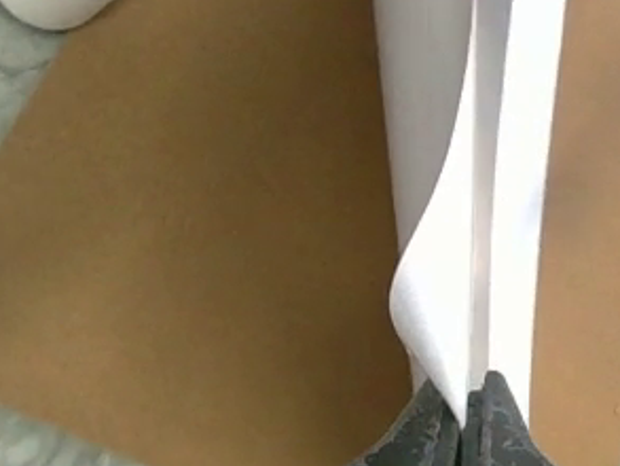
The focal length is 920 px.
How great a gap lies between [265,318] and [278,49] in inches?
4.05

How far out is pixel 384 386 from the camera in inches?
13.83

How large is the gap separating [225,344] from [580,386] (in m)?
0.19

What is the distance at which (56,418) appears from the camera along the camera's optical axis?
283mm

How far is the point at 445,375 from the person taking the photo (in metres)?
0.12

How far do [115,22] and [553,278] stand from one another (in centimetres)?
22.2

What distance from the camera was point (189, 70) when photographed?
33.5 centimetres

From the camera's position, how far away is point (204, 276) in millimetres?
319

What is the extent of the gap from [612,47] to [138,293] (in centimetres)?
31.3

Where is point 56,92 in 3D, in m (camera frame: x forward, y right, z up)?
(0.305, -0.075, 0.043)

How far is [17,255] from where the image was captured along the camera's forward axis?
0.29 metres

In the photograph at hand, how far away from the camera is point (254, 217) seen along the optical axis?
1.101 ft

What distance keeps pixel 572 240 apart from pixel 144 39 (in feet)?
0.73

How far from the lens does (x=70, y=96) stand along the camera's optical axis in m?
0.31

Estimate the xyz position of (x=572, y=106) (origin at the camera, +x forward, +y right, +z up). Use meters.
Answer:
(0.460, 0.135, 0.066)

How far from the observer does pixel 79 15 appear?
0.29 metres

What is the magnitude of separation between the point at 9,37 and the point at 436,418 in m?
0.23

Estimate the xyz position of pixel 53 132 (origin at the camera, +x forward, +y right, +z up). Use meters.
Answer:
(0.302, -0.075, 0.030)
